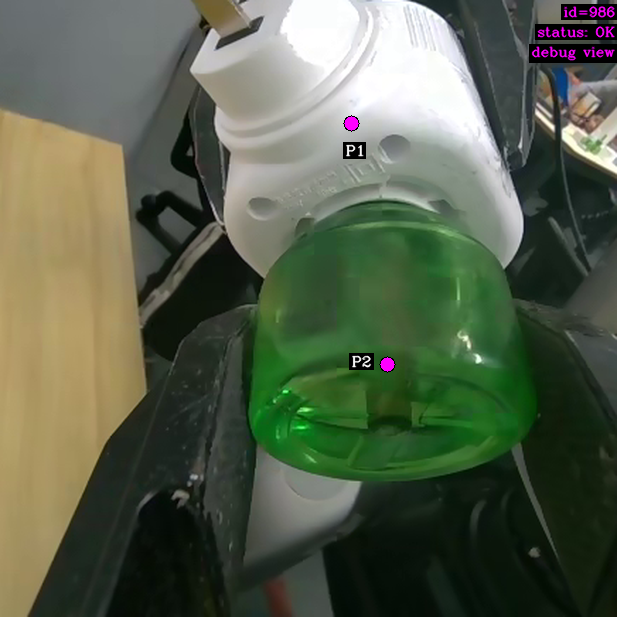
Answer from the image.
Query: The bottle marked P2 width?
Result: I'd put it at 3.9 centimeters.
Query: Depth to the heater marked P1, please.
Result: Estimated at 8.6 centimeters.
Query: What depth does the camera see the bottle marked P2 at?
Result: The bottle marked P2 sits about 7.3 centimeters away.
